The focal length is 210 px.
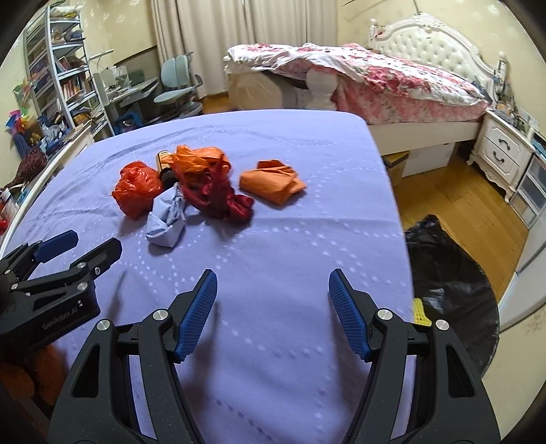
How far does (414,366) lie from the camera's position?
0.262 ft

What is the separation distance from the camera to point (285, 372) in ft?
0.298

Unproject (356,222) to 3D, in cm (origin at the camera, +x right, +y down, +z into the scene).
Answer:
(6.3, 0.1, 15.4)

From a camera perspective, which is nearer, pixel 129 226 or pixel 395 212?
pixel 395 212

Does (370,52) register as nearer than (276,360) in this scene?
No

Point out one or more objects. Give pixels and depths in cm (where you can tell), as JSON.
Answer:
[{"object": "black trash bag", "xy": [451, 279]}, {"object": "crumpled red plastic bag", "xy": [137, 191], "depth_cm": 16.5}, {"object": "gold label", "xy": [165, 169], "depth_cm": 20.2}, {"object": "white nightstand", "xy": [502, 153]}, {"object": "pale blue paper wad", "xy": [167, 221], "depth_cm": 15.9}]

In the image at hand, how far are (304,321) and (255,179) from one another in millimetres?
122

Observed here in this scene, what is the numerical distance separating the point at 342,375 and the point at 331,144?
0.756 ft

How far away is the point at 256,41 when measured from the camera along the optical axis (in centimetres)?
198.0

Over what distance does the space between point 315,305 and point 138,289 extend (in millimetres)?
130

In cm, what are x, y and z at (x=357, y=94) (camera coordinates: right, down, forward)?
(26.9, -40.5, 55.2)

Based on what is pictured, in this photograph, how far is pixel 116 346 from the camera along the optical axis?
52 millimetres

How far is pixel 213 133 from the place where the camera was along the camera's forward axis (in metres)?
0.293

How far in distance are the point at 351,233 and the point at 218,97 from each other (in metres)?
2.938

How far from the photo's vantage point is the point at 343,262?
0.437ft

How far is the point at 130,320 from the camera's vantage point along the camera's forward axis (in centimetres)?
11.4

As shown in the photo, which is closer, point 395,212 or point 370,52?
point 395,212

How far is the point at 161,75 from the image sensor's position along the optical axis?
1.747m
